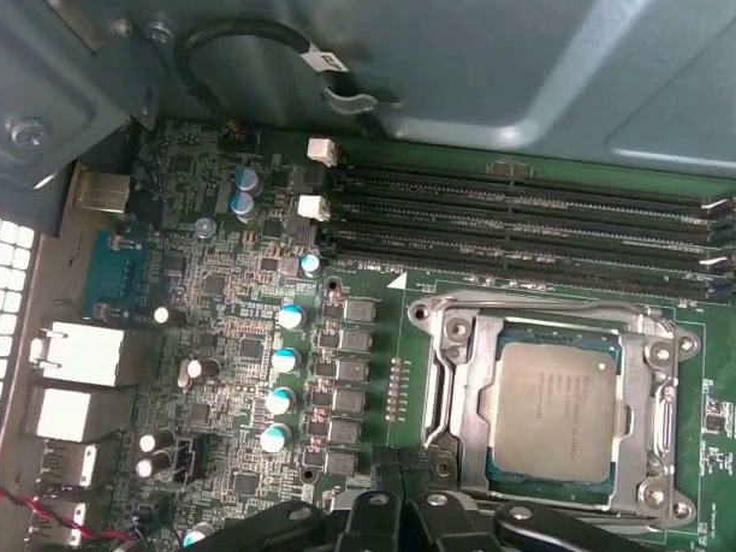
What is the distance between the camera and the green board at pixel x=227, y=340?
I'd estimate 0.172 meters.
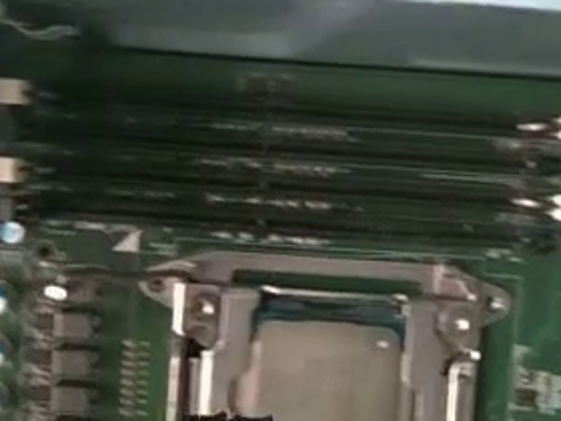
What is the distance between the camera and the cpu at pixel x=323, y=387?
I'd estimate 0.224 meters.
